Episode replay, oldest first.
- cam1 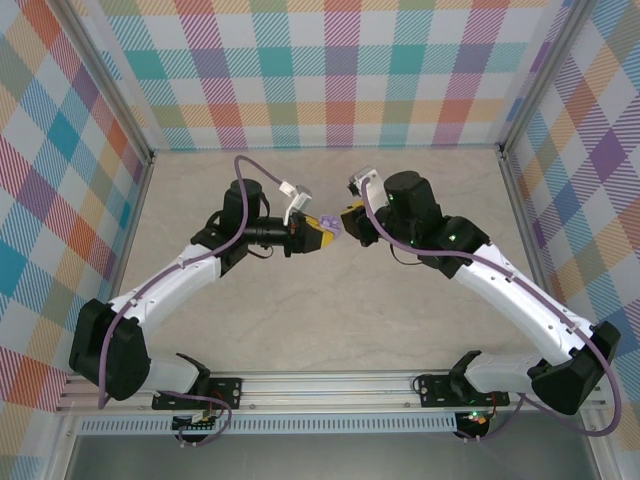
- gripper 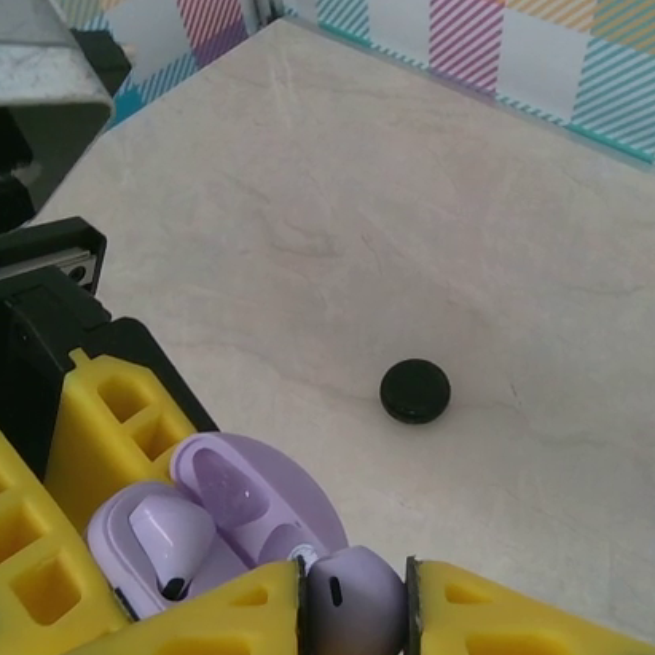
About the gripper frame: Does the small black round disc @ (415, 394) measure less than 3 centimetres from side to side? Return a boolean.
false
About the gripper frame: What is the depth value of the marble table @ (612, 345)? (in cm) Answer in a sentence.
From where the picture was taken, the marble table @ (612, 345) is about 46 centimetres away.
